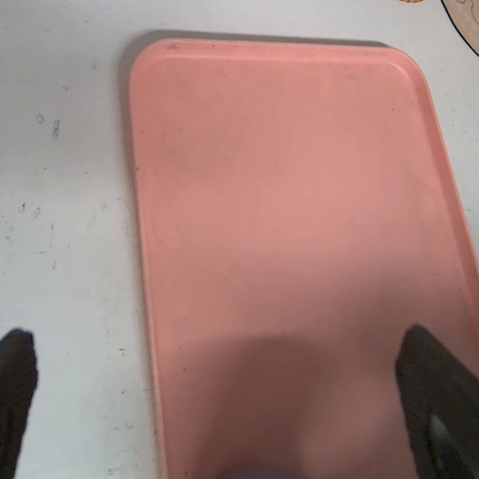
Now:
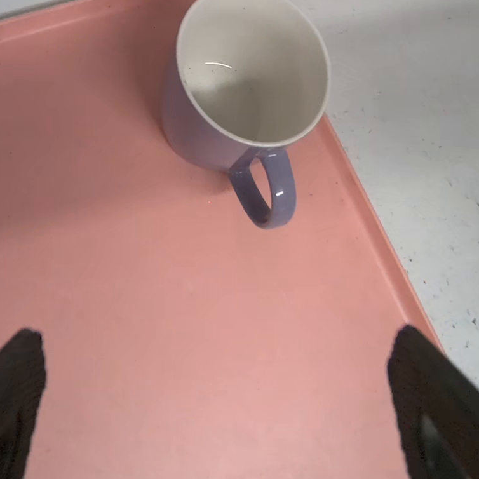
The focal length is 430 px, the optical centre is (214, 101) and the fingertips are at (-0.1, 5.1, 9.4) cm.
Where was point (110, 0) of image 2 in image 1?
[312, 51]
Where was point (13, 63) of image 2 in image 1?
[235, 80]
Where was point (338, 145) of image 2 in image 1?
[468, 237]
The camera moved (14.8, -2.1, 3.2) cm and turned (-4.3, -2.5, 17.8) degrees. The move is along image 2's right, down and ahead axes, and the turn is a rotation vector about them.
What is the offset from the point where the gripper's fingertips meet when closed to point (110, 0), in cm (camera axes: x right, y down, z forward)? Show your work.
In image 1: (312, 51)
Lens distortion: small
With the camera's turn undone = (312, 51) rotated by (4.3, 2.5, -17.8) degrees = (308, -14)
Shift in x = 308 - 110 = 198 px
Pixels from centre = 308 - 214 = 94 px
Depth = (focal length * move right - pixels from centre * move ahead) / shift = (430 * 14.8 - 94 * 3.2) / 198 = (6364 - 300.8) / 198 = 6063.2 / 198 = 30.6 cm
Right of the camera ≈ -7.4 cm
Down from the camera ≈ -6.7 cm
From the fingertips = (right, down, depth) - fingertips = (-7.4, -6.7, 30.6) - (-0.1, 5.1, 9.4) = (-7.3, -11.8, 21.2) cm
Between the fingers? no
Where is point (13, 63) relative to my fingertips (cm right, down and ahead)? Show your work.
In image 1: (235, 80)
Lens distortion: small
With the camera's turn undone = (235, 80) rotated by (4.3, 2.5, -17.8) degrees = (241, 39)
Shift in x = 241 - 13 = 228 px
Pixels from centre = 241 - 214 = 27 px
Depth = (focal length * move right - pixels from centre * move ahead) / shift = (430 * 14.8 - 27 * 3.2) / 228 = (6364 - 86.4) / 228 = 6277.6 / 228 = 27.5 cm
Right of the camera ≈ -12.8 cm
Down from the camera ≈ -2.2 cm
From the fingertips = (right, down, depth) - fingertips = (-12.8, -2.2, 27.5) - (-0.1, 5.1, 9.4) = (-12.7, -7.3, 18.1) cm
Between the fingers? no
